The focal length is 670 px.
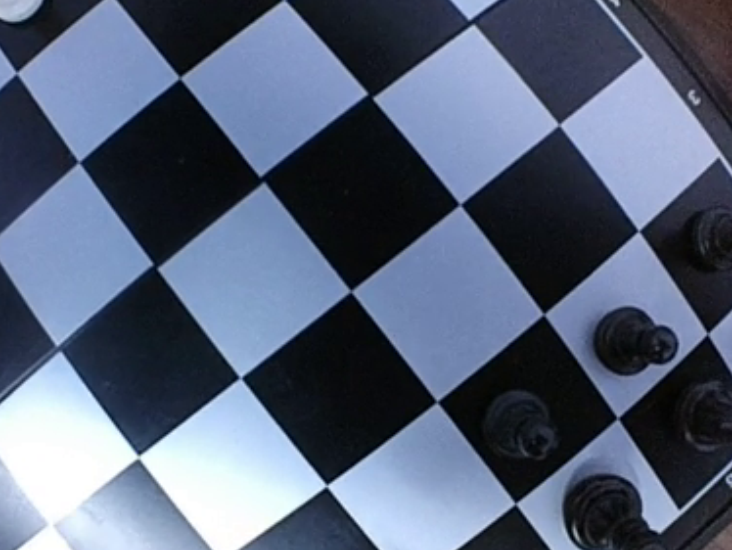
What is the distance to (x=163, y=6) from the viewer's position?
0.490 feet

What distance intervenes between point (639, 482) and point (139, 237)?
13.3 centimetres

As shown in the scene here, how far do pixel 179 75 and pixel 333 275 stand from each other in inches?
2.37

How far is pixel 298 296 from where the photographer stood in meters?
0.148

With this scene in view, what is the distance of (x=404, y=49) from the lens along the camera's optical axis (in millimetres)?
151

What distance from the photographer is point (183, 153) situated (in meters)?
0.148

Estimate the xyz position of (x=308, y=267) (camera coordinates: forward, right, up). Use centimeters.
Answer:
(14.8, -1.3, 0.2)

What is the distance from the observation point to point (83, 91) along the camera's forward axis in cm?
14.8

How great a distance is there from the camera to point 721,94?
6.06 inches

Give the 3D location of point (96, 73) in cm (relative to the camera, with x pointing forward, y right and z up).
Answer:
(14.8, -6.5, 5.0)

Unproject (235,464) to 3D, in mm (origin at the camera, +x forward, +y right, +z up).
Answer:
(146, -29, -43)

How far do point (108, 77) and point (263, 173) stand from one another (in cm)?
4.6

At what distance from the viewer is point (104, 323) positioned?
146mm

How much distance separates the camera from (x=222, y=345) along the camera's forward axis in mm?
147

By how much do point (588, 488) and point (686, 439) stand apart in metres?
0.027

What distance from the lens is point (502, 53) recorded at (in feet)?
0.497

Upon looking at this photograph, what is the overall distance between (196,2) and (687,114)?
0.412ft

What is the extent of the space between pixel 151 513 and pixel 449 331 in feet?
0.269
